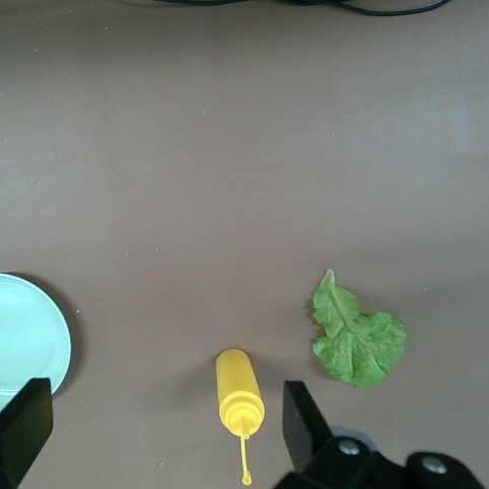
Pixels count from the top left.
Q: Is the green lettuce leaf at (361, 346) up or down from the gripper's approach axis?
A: down
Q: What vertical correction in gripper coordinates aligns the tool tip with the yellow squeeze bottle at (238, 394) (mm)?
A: down by 127
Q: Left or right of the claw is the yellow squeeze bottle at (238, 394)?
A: right
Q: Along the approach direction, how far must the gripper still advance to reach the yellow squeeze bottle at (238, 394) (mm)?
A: 240
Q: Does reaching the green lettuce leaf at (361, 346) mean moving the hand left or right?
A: right
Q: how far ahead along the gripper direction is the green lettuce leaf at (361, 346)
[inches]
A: 14.0
